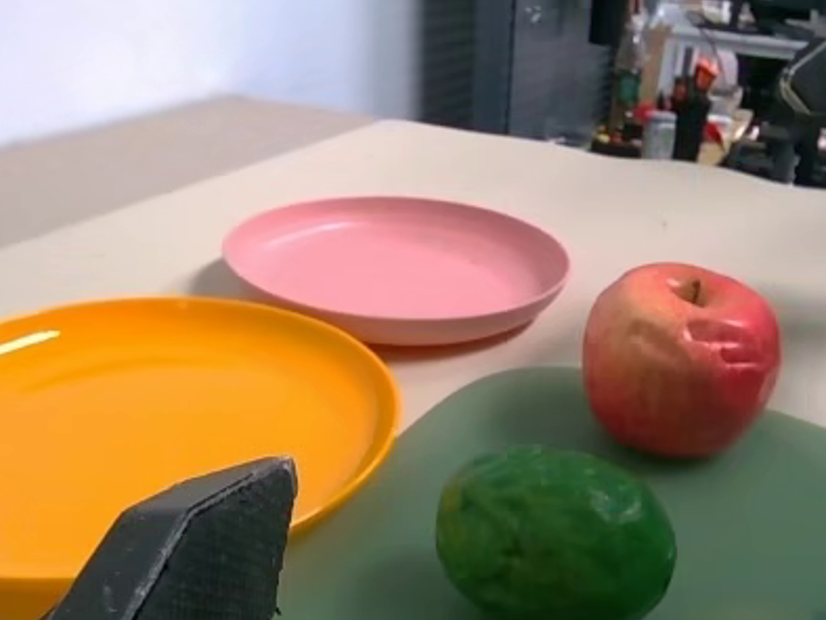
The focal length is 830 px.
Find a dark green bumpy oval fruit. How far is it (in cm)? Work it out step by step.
Pixel: (556, 541)
Opposite edges: (437, 542), (674, 542)
Apparent span = 674 - 437 = 237 px
Physical span ≈ 6.4 cm
Depth = focal length * physical span / apparent span = 830 * 6.4 / 237 = 22.4 cm
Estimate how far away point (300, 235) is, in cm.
52.5
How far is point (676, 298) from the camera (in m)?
0.31
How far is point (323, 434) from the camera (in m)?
0.32
